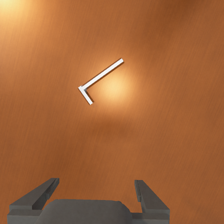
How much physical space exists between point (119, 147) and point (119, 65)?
0.100 metres

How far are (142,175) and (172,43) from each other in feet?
0.544

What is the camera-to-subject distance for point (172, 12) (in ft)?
0.624

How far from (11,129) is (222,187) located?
0.279 meters

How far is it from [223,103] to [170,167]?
0.100 m

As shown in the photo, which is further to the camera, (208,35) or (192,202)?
(192,202)

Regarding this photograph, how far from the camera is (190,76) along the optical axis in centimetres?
19.9

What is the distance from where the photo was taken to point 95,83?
0.667 ft

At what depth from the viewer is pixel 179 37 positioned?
0.636 ft

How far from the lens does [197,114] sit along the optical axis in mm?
205

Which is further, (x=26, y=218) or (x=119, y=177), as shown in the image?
(x=119, y=177)

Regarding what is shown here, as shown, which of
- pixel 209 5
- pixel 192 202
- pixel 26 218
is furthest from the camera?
pixel 192 202

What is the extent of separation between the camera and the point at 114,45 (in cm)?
19.7

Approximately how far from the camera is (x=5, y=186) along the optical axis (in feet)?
0.737

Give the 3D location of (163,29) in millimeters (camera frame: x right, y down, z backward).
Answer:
(58, -94, -193)

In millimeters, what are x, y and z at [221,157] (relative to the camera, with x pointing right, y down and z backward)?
(138, 56, -212)

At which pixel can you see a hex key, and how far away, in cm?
(97, 79), 19.6 cm

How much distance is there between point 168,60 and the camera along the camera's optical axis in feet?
0.648
